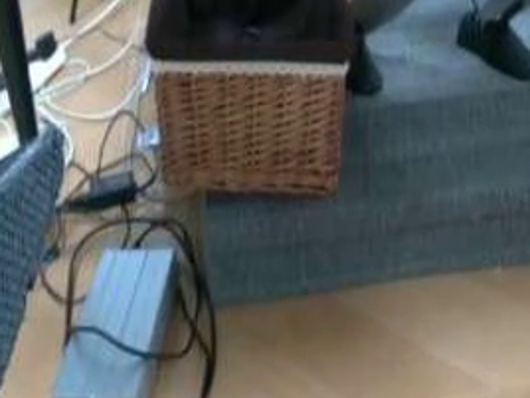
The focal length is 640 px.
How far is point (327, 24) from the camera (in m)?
1.105
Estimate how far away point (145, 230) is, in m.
1.241
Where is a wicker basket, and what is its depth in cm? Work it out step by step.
Position in the image: (250, 80)
Edge pixels: (159, 129), (341, 129)
Size in the image = 341 - 159 = 182 px
Physical size ~ 29.2 cm
Distance from the camera = focal length * physical size / size in the image = 640 * 29.2 / 182 = 102.7 cm
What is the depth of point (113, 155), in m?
1.431
